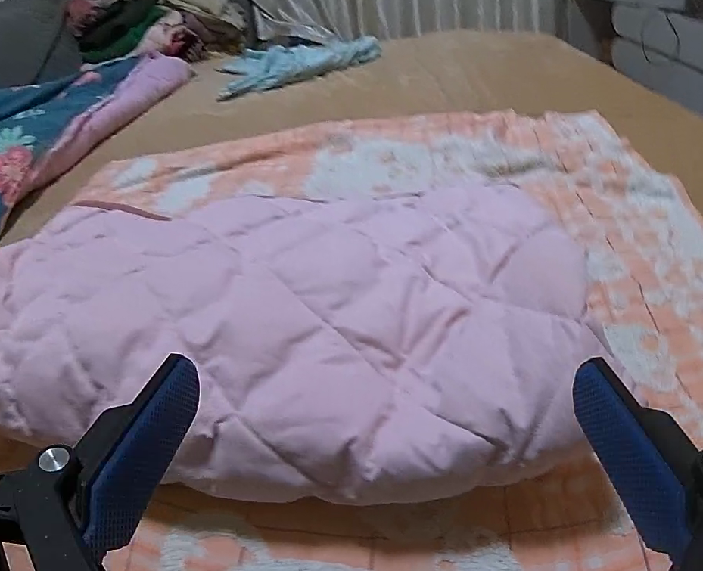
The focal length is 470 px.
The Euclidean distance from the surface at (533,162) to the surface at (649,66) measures 162 centimeters.
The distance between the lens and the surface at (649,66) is 154 centimeters.
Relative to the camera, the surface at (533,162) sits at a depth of 57 centimeters.
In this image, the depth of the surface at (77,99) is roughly 104 centimeters.
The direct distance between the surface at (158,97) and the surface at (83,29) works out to 107 centimeters.
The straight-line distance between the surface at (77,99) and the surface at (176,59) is 56 centimeters.
